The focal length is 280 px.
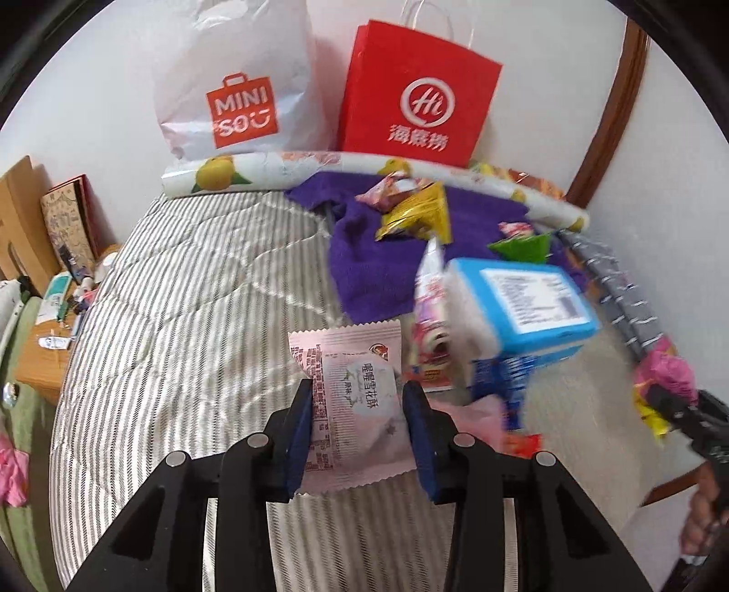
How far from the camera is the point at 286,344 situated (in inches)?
7.99

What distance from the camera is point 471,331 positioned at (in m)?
0.192

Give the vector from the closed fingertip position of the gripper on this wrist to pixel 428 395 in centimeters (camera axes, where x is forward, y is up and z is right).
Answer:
(6.5, -2.4, 5.0)

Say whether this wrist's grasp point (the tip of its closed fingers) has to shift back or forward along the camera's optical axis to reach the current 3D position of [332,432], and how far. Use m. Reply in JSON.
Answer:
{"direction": "back", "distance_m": 0.022}

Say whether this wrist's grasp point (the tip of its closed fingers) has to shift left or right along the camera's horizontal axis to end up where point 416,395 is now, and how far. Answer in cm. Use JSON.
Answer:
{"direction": "right", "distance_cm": 2.2}

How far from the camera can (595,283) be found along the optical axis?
34.9 cm

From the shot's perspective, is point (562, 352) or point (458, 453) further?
point (562, 352)

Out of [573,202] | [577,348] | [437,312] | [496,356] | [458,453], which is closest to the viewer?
[458,453]

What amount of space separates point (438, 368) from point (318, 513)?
0.424 feet

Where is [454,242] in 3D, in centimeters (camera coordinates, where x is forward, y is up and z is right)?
(33.1, 9.2, 12.0)

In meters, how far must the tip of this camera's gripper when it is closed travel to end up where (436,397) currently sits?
0.090

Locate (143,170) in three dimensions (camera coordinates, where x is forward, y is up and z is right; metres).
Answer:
(0.383, 0.295, -0.437)

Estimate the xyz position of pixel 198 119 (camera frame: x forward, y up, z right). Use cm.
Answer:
(25.9, 26.3, -21.5)

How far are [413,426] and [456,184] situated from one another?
402mm

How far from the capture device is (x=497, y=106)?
41.5cm

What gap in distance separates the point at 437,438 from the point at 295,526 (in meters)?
0.111

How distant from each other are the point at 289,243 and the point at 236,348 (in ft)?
0.441

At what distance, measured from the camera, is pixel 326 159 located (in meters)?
0.327

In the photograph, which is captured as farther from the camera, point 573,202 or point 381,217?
point 573,202

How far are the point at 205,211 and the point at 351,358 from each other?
0.297m

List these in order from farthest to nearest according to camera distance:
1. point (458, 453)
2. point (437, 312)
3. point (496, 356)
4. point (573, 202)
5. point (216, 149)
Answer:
point (573, 202) → point (216, 149) → point (437, 312) → point (496, 356) → point (458, 453)

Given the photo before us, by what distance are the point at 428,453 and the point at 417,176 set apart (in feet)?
1.263

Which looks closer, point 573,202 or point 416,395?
point 416,395

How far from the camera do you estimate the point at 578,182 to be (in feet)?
1.826

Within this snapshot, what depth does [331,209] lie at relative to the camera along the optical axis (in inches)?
11.17

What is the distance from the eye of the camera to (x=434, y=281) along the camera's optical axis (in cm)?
20.5

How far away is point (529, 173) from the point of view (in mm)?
557
